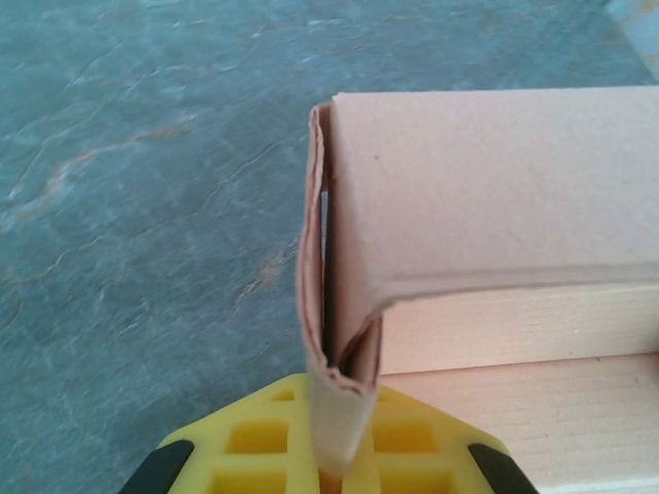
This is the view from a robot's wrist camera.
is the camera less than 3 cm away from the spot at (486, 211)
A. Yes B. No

B.

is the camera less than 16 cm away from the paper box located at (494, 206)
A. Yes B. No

A.

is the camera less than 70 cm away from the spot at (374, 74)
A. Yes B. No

A.

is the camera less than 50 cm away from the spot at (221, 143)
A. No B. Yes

B.

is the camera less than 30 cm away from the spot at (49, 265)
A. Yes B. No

A.

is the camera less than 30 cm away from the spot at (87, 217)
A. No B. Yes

B.

